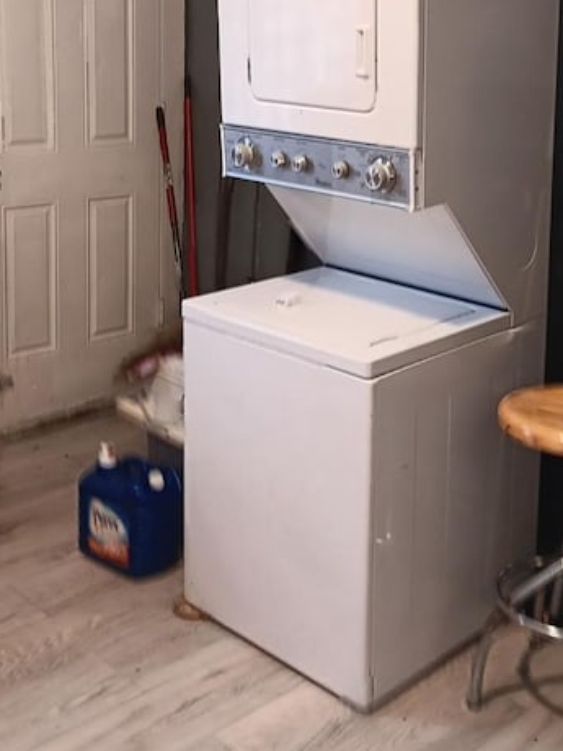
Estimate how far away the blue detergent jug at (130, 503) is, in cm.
281.6
